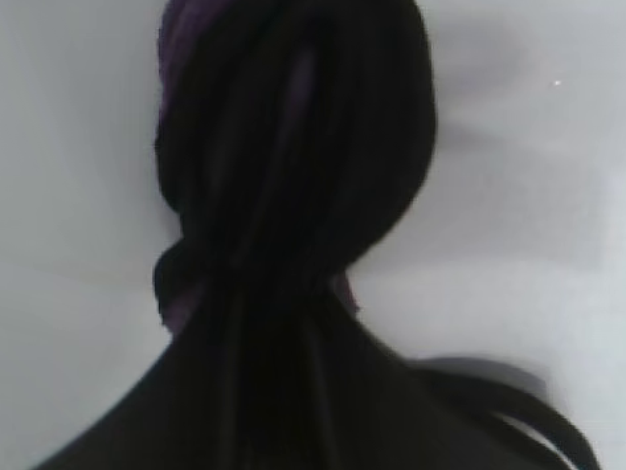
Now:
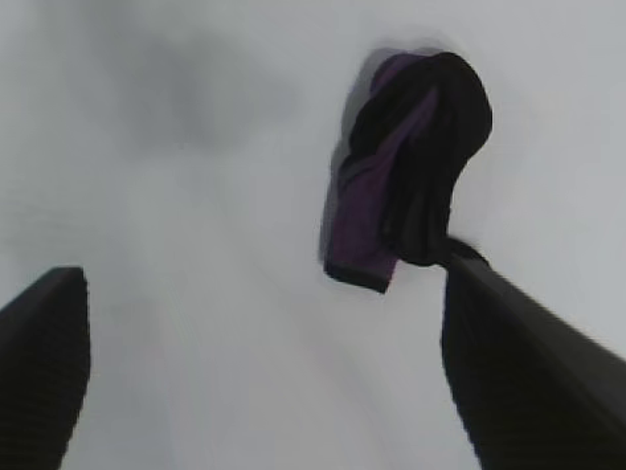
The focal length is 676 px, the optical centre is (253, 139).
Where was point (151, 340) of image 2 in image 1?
out of view
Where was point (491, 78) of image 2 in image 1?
out of view
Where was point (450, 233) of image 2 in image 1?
out of view
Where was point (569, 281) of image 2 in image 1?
out of view
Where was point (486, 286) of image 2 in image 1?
on the gripper
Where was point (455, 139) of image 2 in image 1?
out of view
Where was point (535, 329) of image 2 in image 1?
on the gripper
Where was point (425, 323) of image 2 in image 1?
out of view
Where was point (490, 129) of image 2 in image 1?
out of view
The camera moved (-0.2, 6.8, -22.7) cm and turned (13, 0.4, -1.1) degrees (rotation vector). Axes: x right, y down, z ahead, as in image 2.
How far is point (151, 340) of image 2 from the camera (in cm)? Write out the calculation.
Match in image 1: out of view, so can't triangulate
Depth by eye: about 40.0 cm
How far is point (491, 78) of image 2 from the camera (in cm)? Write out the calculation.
Match in image 1: out of view, so can't triangulate
Depth by eye: about 35.0 cm
